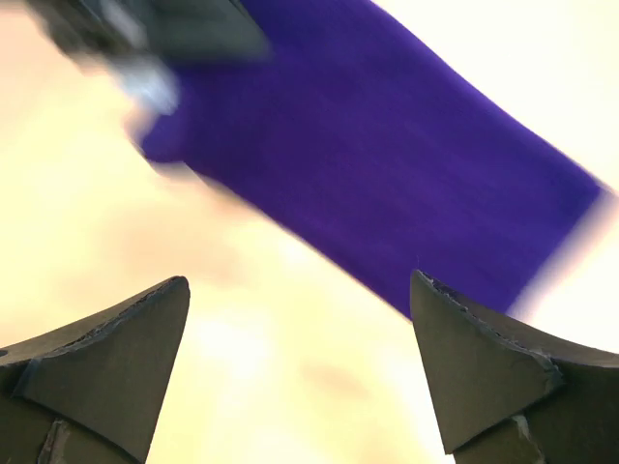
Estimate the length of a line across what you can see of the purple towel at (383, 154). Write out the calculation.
True span ~ 23.5 cm
Edge pixels: (238, 67), (550, 256)
Apparent span = sqrt((550 - 238)**2 + (256 - 67)**2) = 365 px
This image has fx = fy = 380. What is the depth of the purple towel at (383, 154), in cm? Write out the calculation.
Depth = focal length * true span / apparent span = 380 * 23.5 / 365 = 24.5 cm
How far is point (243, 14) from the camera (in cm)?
20.2
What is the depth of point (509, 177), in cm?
25.4
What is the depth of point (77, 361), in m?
0.080
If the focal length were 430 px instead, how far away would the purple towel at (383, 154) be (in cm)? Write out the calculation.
Depth = focal length * true span / apparent span = 430 * 23.5 / 365 = 27.7 cm
